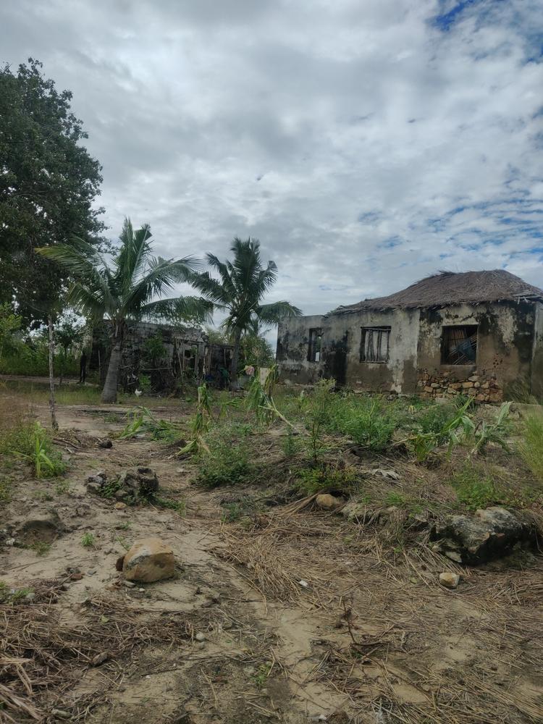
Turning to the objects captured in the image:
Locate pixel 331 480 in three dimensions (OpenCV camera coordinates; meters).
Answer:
(0.56, 1.11, 4.48)

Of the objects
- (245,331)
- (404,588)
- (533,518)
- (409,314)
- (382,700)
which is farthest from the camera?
(245,331)

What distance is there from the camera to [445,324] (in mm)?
12336

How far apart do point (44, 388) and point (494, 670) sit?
51.8 ft

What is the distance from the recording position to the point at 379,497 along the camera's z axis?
13.4ft

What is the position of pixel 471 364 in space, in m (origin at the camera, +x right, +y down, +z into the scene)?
(4.96, 0.06, 11.85)

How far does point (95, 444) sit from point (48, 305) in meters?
10.7

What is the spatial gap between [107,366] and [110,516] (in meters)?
14.3

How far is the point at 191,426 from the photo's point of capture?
258 inches

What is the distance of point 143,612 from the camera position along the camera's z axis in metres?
2.42

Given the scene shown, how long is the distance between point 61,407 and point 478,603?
10.3 metres

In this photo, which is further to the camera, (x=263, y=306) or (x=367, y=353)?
(x=263, y=306)

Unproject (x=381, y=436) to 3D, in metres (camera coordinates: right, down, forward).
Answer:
(1.19, 0.82, 5.20)

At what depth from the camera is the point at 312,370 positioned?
15.9m

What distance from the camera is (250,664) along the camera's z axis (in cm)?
213

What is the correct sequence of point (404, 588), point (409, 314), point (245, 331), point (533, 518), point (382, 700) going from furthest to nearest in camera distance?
point (245, 331), point (409, 314), point (533, 518), point (404, 588), point (382, 700)

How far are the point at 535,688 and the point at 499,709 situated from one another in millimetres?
280

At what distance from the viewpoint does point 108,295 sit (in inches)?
505

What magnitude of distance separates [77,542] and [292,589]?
145 centimetres

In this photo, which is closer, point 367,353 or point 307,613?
point 307,613

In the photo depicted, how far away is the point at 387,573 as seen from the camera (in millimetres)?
3262

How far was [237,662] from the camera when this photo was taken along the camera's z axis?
2.12m

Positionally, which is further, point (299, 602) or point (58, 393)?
point (58, 393)
